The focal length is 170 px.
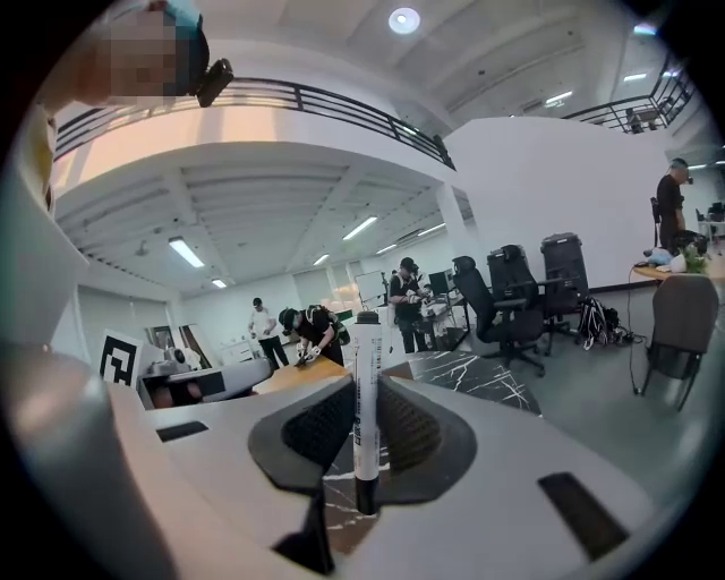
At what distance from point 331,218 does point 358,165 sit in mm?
1878

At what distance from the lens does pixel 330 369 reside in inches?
61.94

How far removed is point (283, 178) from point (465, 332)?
3253 mm

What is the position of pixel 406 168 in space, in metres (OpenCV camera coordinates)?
(0.518, -1.597, 1.909)

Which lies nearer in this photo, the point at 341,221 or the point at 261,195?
the point at 261,195

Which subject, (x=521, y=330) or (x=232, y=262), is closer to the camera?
(x=521, y=330)

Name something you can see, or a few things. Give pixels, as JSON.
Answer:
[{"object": "marker", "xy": [367, 374]}]

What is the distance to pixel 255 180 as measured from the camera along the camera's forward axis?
1.627 m

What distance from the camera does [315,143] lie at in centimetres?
119.5

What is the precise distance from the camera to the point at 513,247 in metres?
1.547

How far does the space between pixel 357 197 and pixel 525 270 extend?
280.8cm

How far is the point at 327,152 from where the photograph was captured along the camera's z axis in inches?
52.68

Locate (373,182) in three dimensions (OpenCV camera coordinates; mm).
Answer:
(116, -1775, 2525)

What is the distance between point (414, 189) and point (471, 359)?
341.2 cm

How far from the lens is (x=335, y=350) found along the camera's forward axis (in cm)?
212.1

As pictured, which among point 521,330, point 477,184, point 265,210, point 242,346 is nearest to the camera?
point 521,330

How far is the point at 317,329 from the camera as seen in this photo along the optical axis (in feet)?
6.470

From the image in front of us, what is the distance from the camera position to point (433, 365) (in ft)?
2.295
